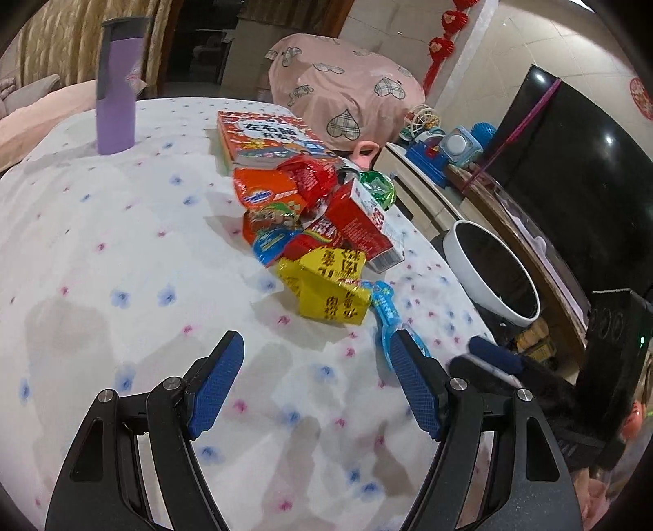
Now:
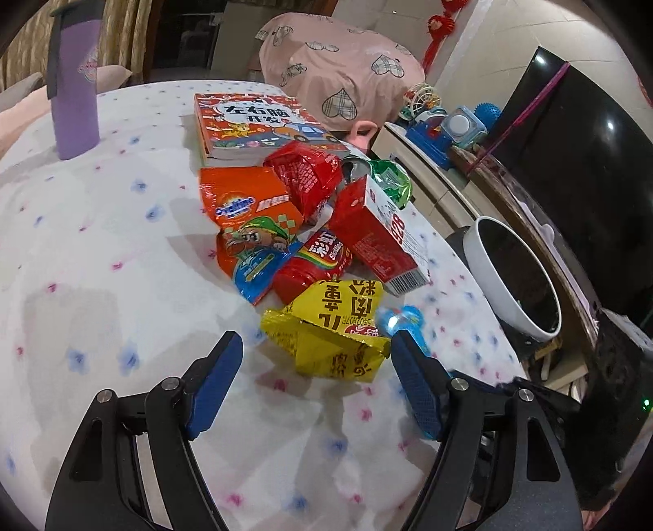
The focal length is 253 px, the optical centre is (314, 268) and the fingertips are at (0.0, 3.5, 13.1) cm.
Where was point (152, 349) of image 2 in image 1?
[187, 291]
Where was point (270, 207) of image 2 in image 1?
[283, 197]
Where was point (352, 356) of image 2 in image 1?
[342, 301]
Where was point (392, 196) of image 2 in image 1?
[378, 199]
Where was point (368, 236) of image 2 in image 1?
[354, 221]
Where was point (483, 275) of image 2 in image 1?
[460, 268]
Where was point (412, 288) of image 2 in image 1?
[391, 265]
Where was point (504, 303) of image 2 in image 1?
[480, 291]
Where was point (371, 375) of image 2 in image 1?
[357, 320]
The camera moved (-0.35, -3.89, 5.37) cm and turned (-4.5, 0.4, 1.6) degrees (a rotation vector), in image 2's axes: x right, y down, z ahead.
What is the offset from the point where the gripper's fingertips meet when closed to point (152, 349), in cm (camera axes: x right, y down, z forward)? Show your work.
Same point in image 1: (187, 291)
Lens distortion: too large to triangulate
Depth: about 11.2 cm
Right of the camera: about -8.9 cm
Down from the camera: about 4.5 cm
From the fingertips = (right, down, depth) - fingertips = (-8.9, 4.5, 11.2) - (0.0, 3.5, 13.1) = (-8.9, 1.0, -1.9) cm
Would closing now pinch that exact spot? no
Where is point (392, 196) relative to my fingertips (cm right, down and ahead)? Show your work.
Same point in image 1: (378, 199)
Lens distortion: small
With the camera's turn undone = (378, 199) rotated by (4.5, -0.4, -1.6) degrees = (375, 175)
Parallax in y = 175 - 196 = -21 px
Pixels from centre = 175 - 268 = -93 px
Depth = (focal length * move down - pixels from centre * move ahead) / parallax = (253 * (-3.89) - (-93) * 5.37) / (-21) = (-984.17 - (-499.41)) / (-21) = -484.76 / (-21) = 23.1 cm
Right of the camera: about 7.7 cm
Down from the camera: about -7.0 cm
From the fingertips = (right, down, depth) - fingertips = (7.7, -7.0, 23.1) - (0.0, 3.5, 13.1) = (7.7, -10.5, 10.0) cm
Would closing now pinch that exact spot? no
